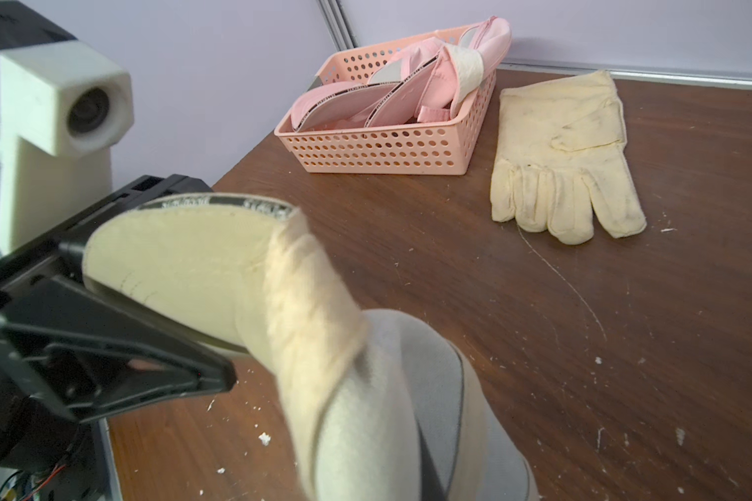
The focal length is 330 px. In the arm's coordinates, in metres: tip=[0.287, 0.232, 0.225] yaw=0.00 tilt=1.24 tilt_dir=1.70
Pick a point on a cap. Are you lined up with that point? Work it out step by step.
Cap: pixel (202, 262)
Spot straight below the gripper: (366, 421)
Offset right in the picture ~ -0.039 m
Offset up in the picture ~ 0.035 m
Picture right, in the arm's axes = (cos(yaw), sin(yaw)) = (cos(0.00), sin(0.00)) = (1.000, 0.000)
Picture up, in the arm's axes = (-sin(yaw), cos(yaw)) = (0.000, 1.000)
Move = offset right * picture right + offset up * picture up = -0.039 * (1.000, 0.000) + 0.035 * (0.000, 1.000) = (-0.039, 0.035) m
Target = tip + move = (0.287, 0.232) + (-0.039, 0.035) = (0.248, 0.267) m
Distance to move = sqrt((-0.039)**2 + 0.035**2) = 0.052 m
Lined up (within 0.02 m)? 0.052 >= 0.02, so no
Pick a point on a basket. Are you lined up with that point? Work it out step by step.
Basket: pixel (387, 153)
Spot straight below the gripper: (366, 421)
Offset right in the picture ~ -0.028 m, after correcting for the viewing angle (in raw pixels, the point is right of the landing spot)
Offset up in the picture ~ 0.342 m
Picture right, in the arm's axes = (cos(yaw), sin(yaw)) = (cos(0.00), sin(0.00)) = (1.000, 0.000)
Picture up, in the arm's axes = (-sin(yaw), cos(yaw)) = (0.000, 1.000)
Move = offset right * picture right + offset up * picture up = -0.028 * (1.000, 0.000) + 0.342 * (0.000, 1.000) = (-0.028, 0.342) m
Target = tip + move = (0.287, 0.232) + (-0.028, 0.342) = (0.259, 0.574) m
Distance to move = sqrt((-0.028)**2 + 0.342**2) = 0.343 m
Lined up (within 0.02 m)? 0.343 >= 0.02, so no
